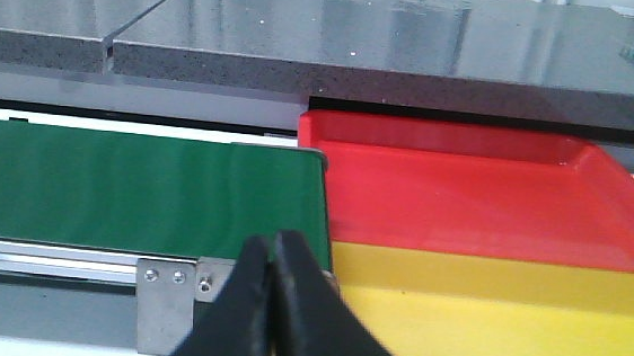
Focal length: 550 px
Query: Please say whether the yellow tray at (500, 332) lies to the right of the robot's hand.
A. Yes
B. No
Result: A
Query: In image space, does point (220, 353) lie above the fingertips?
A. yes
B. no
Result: B
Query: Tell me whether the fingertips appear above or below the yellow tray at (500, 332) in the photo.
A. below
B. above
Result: B
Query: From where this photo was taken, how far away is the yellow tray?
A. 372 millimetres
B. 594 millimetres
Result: A
